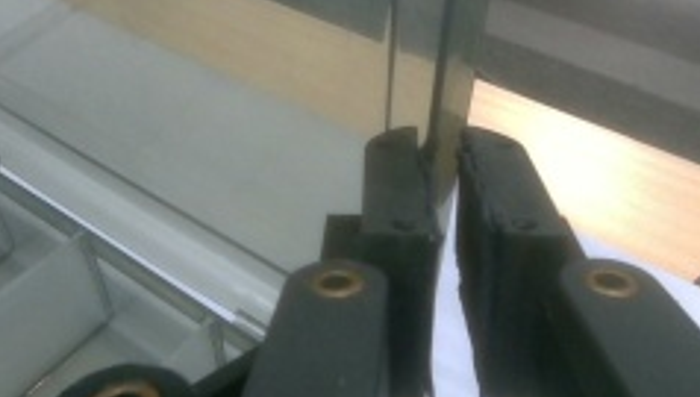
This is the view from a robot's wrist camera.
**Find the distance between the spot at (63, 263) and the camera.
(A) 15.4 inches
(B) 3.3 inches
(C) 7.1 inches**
C

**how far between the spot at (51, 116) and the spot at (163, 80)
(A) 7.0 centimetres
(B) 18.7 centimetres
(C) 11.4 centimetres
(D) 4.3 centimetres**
A

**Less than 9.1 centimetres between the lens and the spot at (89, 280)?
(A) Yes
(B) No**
B

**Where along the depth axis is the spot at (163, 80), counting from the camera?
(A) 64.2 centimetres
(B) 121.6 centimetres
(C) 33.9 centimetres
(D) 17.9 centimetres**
D

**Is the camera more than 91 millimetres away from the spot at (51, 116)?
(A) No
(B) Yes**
B

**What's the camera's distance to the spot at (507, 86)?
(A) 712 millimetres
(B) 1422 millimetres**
B

